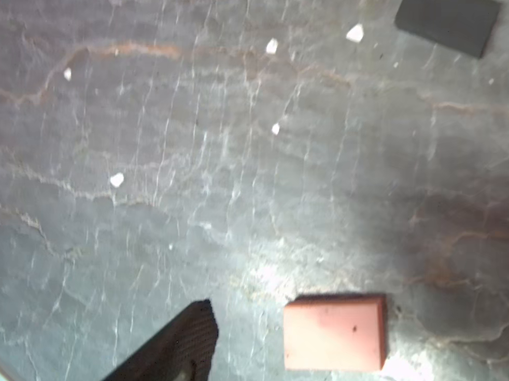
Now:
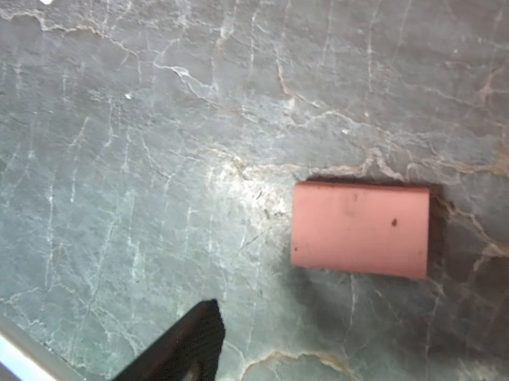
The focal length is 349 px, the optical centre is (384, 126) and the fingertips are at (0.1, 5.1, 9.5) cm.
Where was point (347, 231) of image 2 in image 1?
[322, 338]
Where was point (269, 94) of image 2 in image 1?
[266, 237]
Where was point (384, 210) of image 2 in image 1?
[347, 319]
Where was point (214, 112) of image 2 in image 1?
[229, 253]
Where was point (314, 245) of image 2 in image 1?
[300, 351]
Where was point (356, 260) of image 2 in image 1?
[330, 360]
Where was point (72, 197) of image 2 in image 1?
[131, 328]
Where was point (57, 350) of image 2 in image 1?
out of view
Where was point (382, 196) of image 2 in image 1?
[345, 309]
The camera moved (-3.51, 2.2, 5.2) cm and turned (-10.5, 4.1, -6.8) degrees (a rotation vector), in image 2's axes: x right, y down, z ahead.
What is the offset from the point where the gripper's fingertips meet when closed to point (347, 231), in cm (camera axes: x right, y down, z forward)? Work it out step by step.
In image 1: (322, 338)
Lens distortion: small
Corrected for the turn = (322, 338) rotated by (10.5, -4.1, 6.8) degrees = (283, 252)
Shift in x = 283 - 347 = -64 px
Pixels from centre = 283 - 384 = -101 px
Depth = (focal length * move right - pixels from centre * move ahead) / shift = (349 * (-3.51) - (-101) * 5.2) / (-64) = (-1224.99 - (-525.2)) / (-64) = -699.79 / (-64) = 10.9 cm
Right of the camera ≈ -1.2 cm
Down from the camera ≈ 3.1 cm
Offset = (right, down, depth) - fingertips = (-1.2, 3.1, 10.9) - (0.1, 5.1, 9.5) = (-1.3, -2.0, 1.4) cm
Would the fingertips close on that exact spot? no
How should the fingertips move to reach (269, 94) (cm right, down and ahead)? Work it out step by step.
In image 1: (266, 237)
Lens distortion: small, but non-square pixels can throw off triangulation
Estimated depth ≈ 12.5 cm
Right of the camera = (x - centre x) * depth / focal length = (269 - 384) * 12.5 / 349 = -4.1 cm
Down from the camera = (y - centre y) * depth / focal length = (94 - 126) * 12.5 / 349 = -1.1 cm
Offset = (right, down, depth) - fingertips = (-4.1, -1.1, 12.5) - (0.1, 5.1, 9.5) = (-4.2, -6.2, 3.0) cm
Would the fingertips close on that exact spot? no
